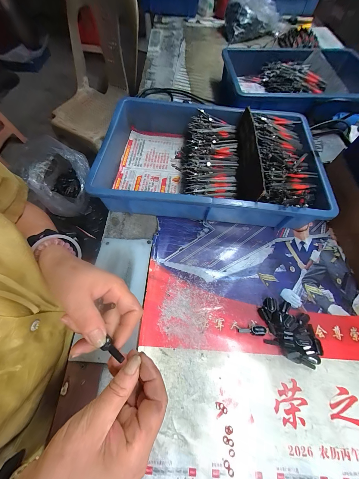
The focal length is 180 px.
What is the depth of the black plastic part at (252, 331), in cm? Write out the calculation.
Opposite edges: (237, 328), (266, 331)
Real span ≈ 4.8 cm
Span in pixels = √((266 - 237)² + (331 - 328)²) = 29 px
Distance = focal length · real span / span in pixels = 180 · 4.8 / 29 = 29.8 cm
